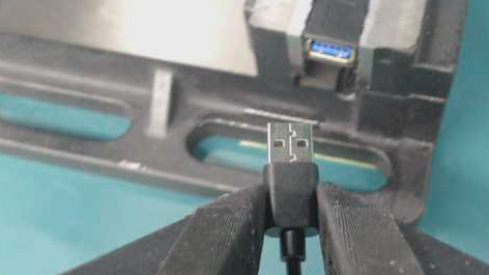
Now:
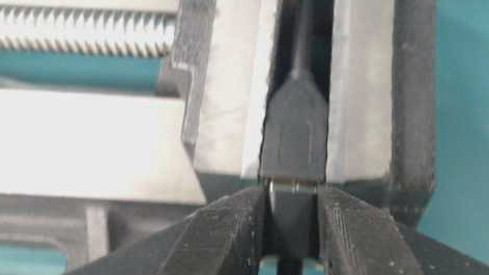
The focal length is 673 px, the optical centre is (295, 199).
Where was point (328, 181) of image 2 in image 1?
[360, 47]
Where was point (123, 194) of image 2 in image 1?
[188, 60]
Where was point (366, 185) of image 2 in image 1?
[392, 54]
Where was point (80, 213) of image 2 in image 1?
[149, 79]
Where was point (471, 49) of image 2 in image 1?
out of view
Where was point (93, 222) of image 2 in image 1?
[159, 86]
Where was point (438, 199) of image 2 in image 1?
[467, 118]
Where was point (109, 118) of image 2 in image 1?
[186, 2]
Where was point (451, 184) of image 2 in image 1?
[480, 107]
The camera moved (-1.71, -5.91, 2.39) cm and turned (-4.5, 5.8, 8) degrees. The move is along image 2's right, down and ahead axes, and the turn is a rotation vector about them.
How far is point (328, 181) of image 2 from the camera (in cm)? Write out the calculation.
In image 1: (360, 47)
Lens distortion: small
With the camera's turn undone = (360, 47) rotated by (4.5, -5.8, -8) degrees = (267, -12)
Shift in y = -12 - 181 = -193 px
Pixels from centre = -12 - 199 = -211 px
Depth = (focal length · move down - pixels from centre · move ahead) / shift = (673 · (-5.91) - (-211) · 2.39) / (-193) = (-3977.43 - (-504.29)) / (-193) = -3473.14 / (-193) = 18.0 cm
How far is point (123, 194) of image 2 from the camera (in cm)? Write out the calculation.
In image 1: (188, 60)
Lens distortion: small
With the camera's turn undone = (188, 60) rotated by (4.5, -5.8, -8) degrees = (91, 22)
Shift in y = 22 - 194 = -172 px
Pixels from centre = 22 - 199 = -177 px
Depth = (focal length · move down - pixels from centre · move ahead) / shift = (673 · (-5.91) - (-177) · 2.39) / (-172) = (-3977.43 - (-423.03)) / (-172) = -3554.4 / (-172) = 20.7 cm
